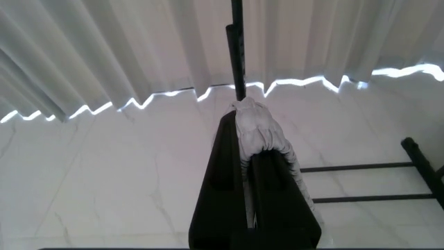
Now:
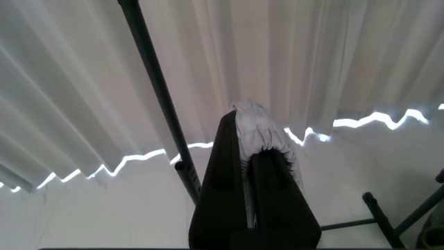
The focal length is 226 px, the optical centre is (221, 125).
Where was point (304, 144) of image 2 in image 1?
[339, 91]
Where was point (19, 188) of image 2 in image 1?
[53, 117]
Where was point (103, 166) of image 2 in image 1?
[132, 99]
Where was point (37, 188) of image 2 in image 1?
[70, 118]
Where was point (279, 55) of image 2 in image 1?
out of view
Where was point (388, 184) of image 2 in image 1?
[431, 132]
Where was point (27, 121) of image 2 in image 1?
[64, 43]
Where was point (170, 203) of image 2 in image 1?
[197, 137]
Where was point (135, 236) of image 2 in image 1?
[162, 163]
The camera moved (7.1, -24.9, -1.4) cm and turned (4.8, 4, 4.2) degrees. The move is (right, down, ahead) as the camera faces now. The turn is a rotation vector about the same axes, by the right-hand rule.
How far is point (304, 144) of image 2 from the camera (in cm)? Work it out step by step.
Match in image 1: (339, 91)
Lens distortion: small
With the camera's turn undone = (339, 91) rotated by (-4.8, -4, -4.2) degrees = (317, 103)
Shift in y = 103 - 144 = -41 px
Pixels from centre = 103 - 125 = -22 px
Depth = (focal length * move down - pixels from centre * move ahead) / shift = (226 * (-24.9) - (-22) * (-1.4)) / (-41) = (-5627.4 - 30.8) / (-41) = -5658.2 / (-41) = 138.0 cm
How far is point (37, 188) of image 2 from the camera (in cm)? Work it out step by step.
Match in image 1: (70, 118)
Lens distortion: small
With the camera's turn undone = (70, 118) rotated by (-4.8, -4, -4.2) degrees = (46, 149)
Shift in y = 149 - 188 = -39 px
Pixels from centre = 149 - 125 = 24 px
Depth = (focal length * move down - pixels from centre * move ahead) / shift = (226 * (-24.9) - 24 * (-1.4)) / (-39) = (-5627.4 - (-33.6)) / (-39) = -5593.8 / (-39) = 143.4 cm
